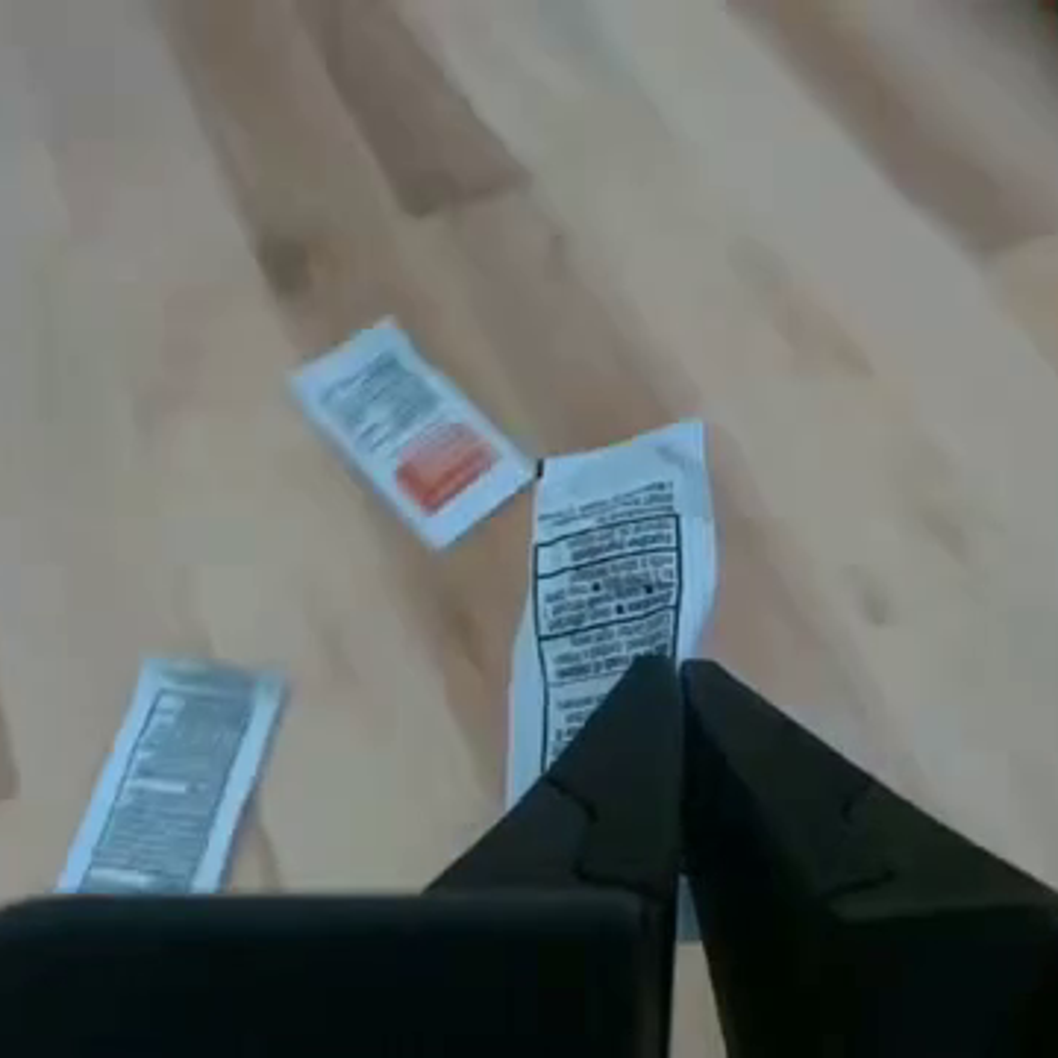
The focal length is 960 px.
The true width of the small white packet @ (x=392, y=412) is 31 millimetres.
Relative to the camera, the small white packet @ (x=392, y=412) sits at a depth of 239 millimetres.
